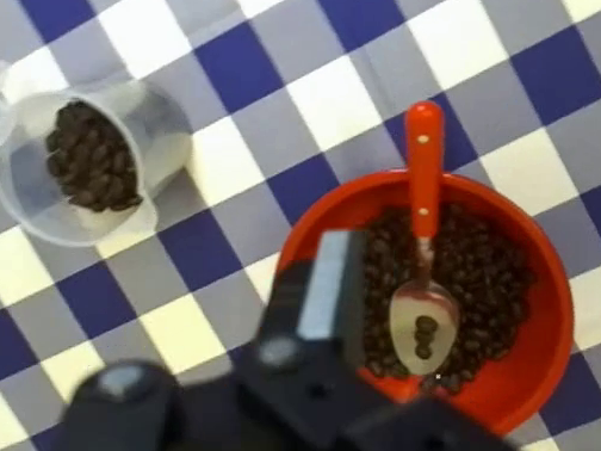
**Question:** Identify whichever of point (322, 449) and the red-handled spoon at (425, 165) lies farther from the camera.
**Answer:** The red-handled spoon at (425, 165)

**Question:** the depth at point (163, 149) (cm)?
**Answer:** 48.4 cm

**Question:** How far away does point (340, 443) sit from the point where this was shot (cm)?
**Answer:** 9.8 cm

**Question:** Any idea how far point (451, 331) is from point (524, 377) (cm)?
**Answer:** 4.9 cm

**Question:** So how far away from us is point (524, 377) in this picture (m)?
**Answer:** 0.485 m

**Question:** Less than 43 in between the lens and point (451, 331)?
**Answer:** Yes

